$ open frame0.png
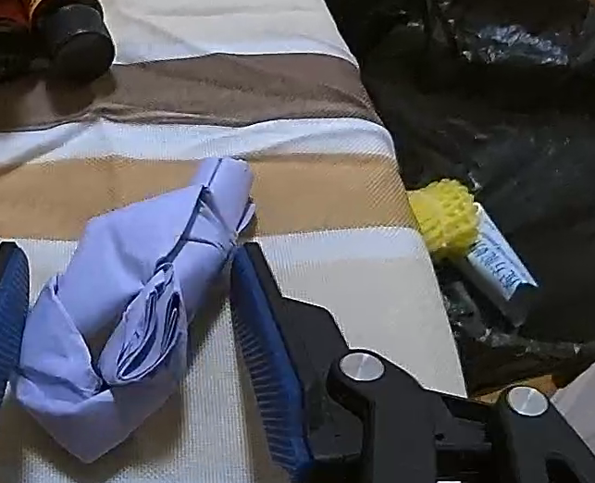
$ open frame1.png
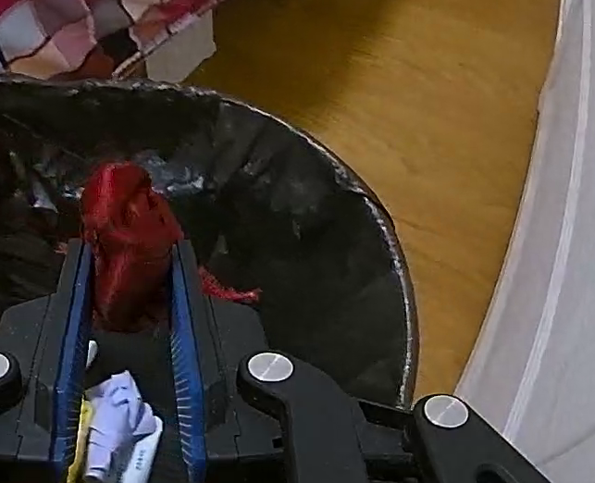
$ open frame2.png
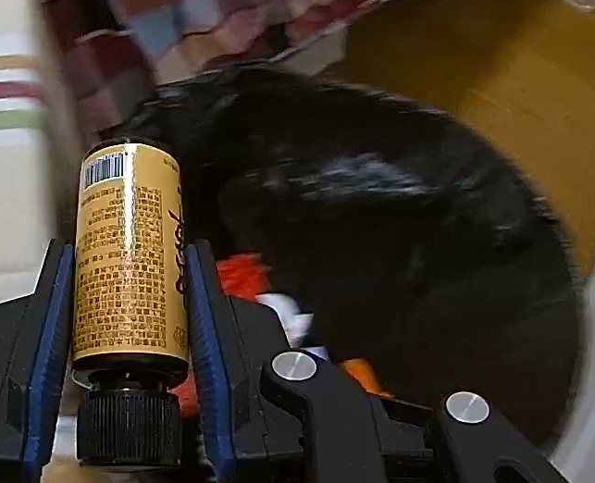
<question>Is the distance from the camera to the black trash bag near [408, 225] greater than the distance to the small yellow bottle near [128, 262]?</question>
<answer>yes</answer>
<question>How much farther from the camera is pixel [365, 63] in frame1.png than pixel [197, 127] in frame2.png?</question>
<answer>0.884 meters</answer>
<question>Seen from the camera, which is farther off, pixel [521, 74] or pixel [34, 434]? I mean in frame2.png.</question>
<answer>pixel [521, 74]</answer>
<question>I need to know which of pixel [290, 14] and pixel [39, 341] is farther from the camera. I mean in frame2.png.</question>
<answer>pixel [290, 14]</answer>
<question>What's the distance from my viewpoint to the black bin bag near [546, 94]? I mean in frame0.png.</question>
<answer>roughly 0.354 meters</answer>
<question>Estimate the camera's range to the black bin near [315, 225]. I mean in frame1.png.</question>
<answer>roughly 0.268 meters</answer>
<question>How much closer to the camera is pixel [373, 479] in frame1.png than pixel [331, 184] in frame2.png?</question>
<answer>0.278 meters</answer>
